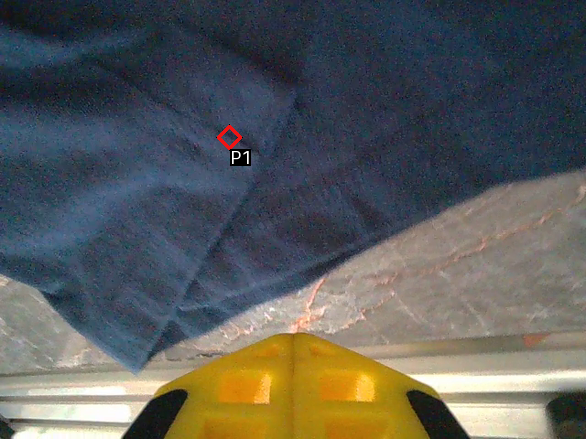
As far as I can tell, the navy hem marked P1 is 10.6 centimeters from the camera.
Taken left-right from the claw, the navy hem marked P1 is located 2.0 centimeters left.
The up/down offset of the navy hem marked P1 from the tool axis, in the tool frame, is 4.7 centimeters up.
